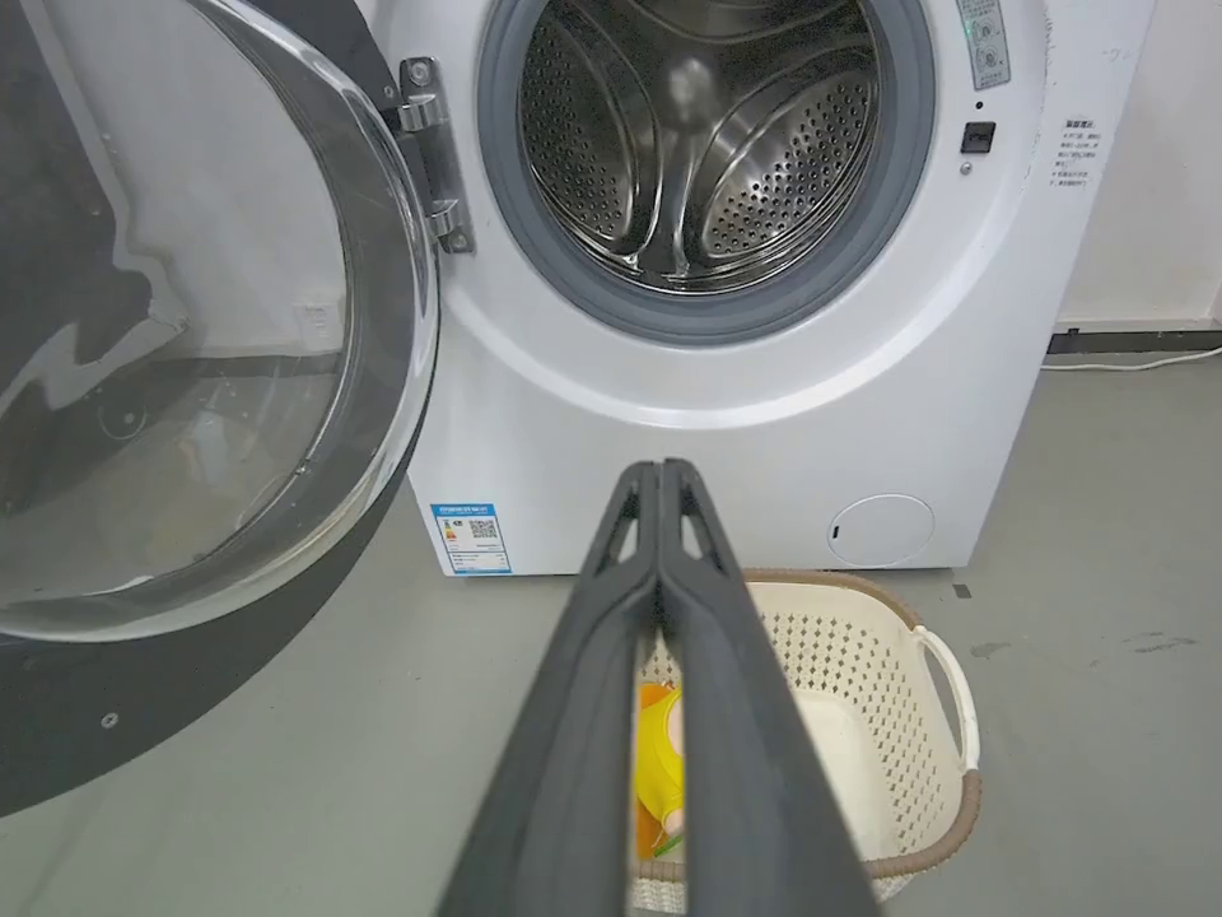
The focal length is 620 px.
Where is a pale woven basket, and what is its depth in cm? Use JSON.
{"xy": [853, 645], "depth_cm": 56.5}
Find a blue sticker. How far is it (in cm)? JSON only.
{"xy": [469, 524], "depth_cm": 67.3}
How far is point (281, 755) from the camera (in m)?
0.592
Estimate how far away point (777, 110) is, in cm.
77.1
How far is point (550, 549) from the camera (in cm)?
69.6
